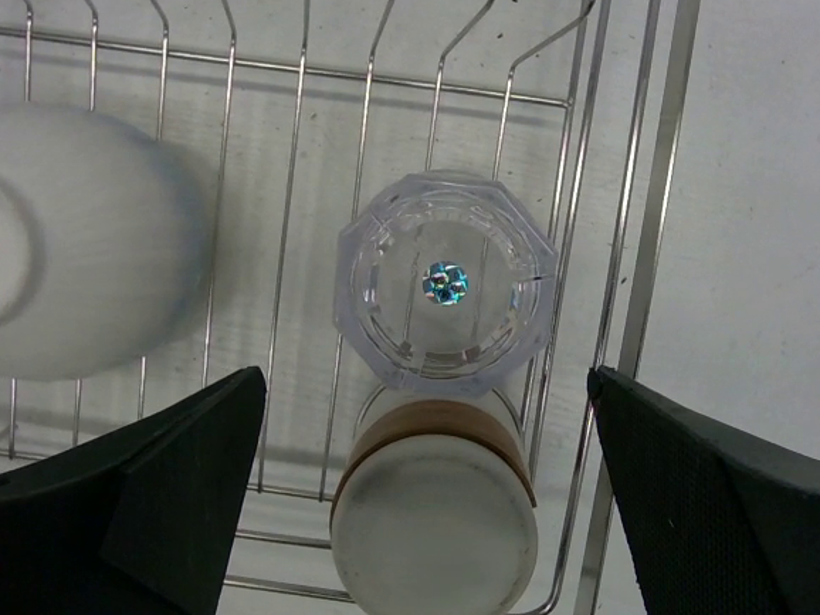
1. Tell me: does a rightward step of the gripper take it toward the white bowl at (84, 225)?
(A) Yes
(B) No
B
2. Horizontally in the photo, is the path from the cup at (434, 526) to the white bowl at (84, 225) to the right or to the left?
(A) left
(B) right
A
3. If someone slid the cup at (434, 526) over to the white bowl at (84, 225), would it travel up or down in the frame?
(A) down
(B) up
B
